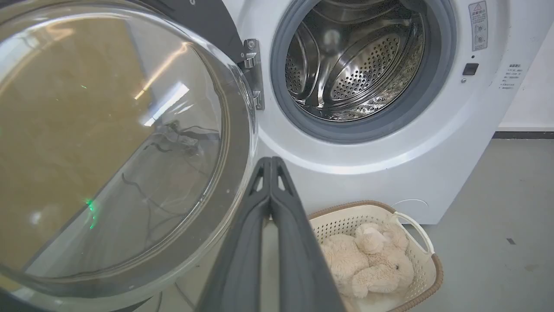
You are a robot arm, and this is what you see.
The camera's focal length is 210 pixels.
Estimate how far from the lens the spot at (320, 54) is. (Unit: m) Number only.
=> 0.73
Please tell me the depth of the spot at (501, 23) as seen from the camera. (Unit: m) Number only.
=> 0.32
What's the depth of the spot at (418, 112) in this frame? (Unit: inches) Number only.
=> 17
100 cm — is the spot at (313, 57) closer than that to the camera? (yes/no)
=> yes
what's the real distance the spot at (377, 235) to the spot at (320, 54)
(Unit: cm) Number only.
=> 59
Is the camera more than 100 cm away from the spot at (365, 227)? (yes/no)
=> no
